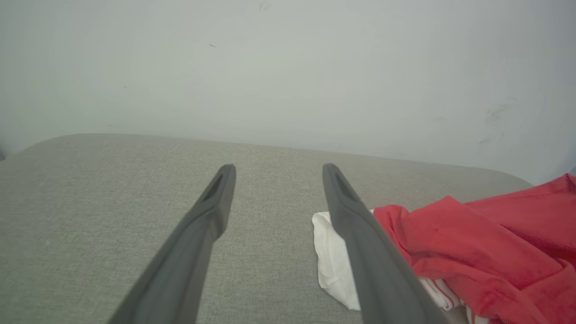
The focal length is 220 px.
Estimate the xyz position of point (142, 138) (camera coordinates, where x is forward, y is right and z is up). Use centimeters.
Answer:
(41.4, -27.3, 3.0)

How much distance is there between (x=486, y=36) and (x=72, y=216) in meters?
0.90

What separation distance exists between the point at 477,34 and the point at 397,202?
537 millimetres

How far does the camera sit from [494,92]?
2.018 feet

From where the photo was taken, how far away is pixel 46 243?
199 mm

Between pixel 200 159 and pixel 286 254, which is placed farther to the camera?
pixel 200 159

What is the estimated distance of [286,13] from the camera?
0.48 meters

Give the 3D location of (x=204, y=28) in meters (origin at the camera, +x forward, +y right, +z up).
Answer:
(0.485, -0.181, 0.282)

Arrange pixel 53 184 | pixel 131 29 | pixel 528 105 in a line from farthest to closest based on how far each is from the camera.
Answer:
pixel 528 105
pixel 131 29
pixel 53 184

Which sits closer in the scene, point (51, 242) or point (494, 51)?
point (51, 242)

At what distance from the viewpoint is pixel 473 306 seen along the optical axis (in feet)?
0.58

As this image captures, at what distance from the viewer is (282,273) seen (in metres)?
0.21

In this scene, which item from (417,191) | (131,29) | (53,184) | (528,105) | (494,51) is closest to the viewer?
(53,184)

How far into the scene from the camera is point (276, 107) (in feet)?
1.92

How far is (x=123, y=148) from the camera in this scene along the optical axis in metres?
0.37

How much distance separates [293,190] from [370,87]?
405 millimetres

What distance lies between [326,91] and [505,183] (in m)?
0.47

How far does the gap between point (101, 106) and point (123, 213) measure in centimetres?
45.8

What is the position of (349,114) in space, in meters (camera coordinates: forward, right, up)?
(0.611, 0.177, 0.114)

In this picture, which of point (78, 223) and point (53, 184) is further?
point (53, 184)

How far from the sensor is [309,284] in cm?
20.6

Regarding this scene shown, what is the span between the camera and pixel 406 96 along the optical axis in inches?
23.59

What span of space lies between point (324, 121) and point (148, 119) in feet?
1.54
